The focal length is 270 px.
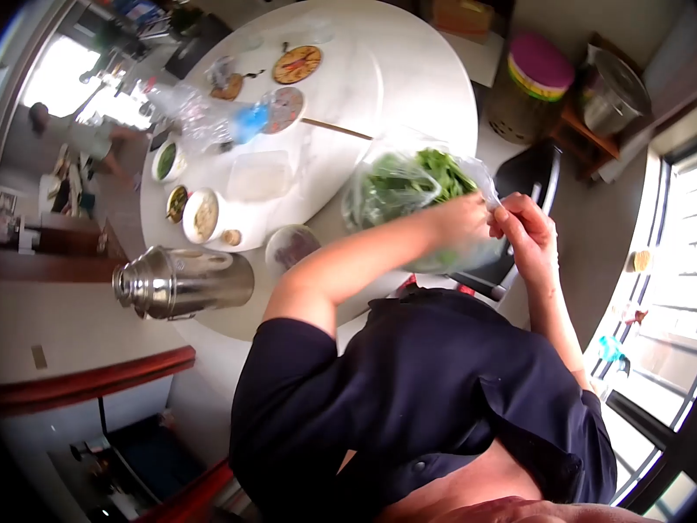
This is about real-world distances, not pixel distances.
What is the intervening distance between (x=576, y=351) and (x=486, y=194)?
280 millimetres

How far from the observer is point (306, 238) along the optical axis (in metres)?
0.596

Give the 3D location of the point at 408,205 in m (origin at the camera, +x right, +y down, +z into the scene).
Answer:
(0.095, -0.089, 0.413)

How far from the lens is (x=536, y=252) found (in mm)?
240

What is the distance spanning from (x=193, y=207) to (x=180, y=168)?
0.202 meters

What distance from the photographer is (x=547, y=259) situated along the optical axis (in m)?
0.239

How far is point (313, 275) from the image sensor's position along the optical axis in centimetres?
35.4

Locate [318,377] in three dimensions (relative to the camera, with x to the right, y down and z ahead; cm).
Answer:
(-2.6, 10.0, 21.6)

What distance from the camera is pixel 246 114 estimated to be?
58.7 cm

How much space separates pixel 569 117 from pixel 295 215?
120.5 centimetres

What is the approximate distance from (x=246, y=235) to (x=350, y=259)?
1.389 feet

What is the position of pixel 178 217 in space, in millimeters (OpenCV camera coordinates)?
(-519, -126, 686)

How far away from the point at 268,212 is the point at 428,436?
0.616 metres

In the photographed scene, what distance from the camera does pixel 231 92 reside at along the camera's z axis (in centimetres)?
70.2

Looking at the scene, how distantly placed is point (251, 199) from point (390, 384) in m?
0.605

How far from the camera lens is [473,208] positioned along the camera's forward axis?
37.2 centimetres

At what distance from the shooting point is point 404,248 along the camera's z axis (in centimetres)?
36.6

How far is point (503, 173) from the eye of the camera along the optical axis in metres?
0.658
